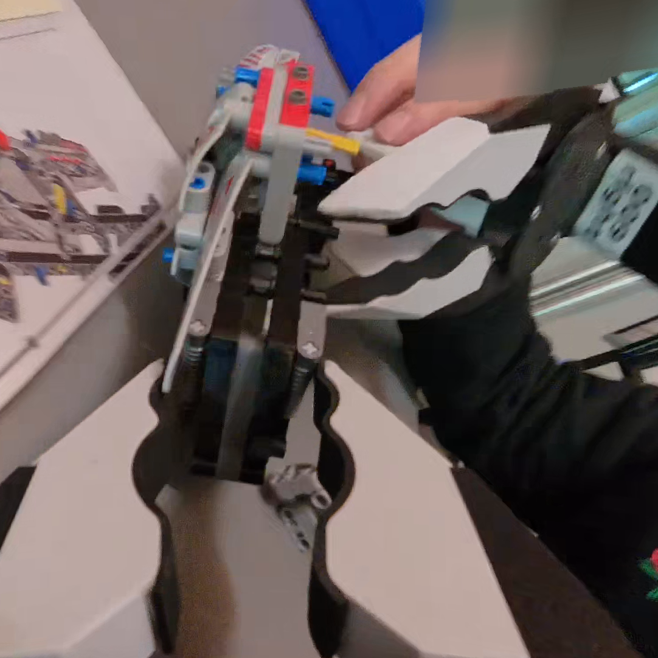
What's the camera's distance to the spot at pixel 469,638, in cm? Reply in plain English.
In camera coordinates, the spot at pixel 469,638 has a depth of 6.2 centimetres.
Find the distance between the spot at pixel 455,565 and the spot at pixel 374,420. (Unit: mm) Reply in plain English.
The real-world distance between the spot at pixel 455,565 and the spot at pixel 374,420 is approximately 40 millimetres.
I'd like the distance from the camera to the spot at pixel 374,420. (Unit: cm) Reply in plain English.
Along the camera's viewing axis, the spot at pixel 374,420 is 10.9 centimetres out.
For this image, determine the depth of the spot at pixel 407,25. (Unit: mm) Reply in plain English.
The distance from the camera to the spot at pixel 407,25 is 625 millimetres.
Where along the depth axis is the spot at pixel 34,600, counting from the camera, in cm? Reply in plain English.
The depth of the spot at pixel 34,600 is 5.7 centimetres.
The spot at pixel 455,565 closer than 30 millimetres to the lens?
no
